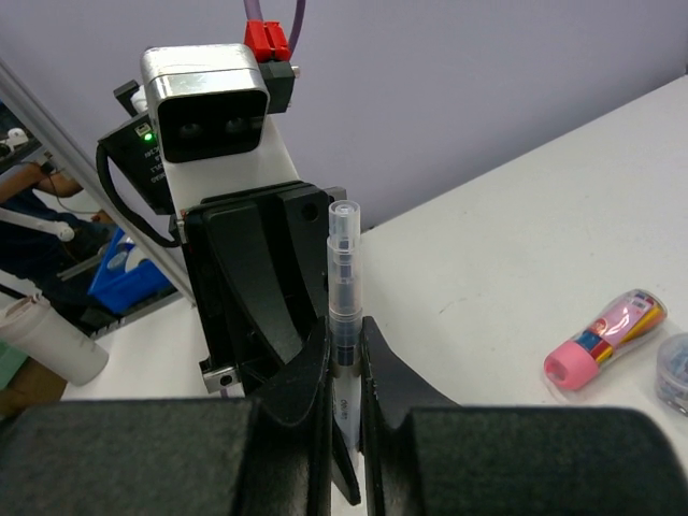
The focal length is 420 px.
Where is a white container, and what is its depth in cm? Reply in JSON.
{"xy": [32, 327], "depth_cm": 72.0}
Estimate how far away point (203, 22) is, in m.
0.605
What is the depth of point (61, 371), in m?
0.774
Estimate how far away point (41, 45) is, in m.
0.585
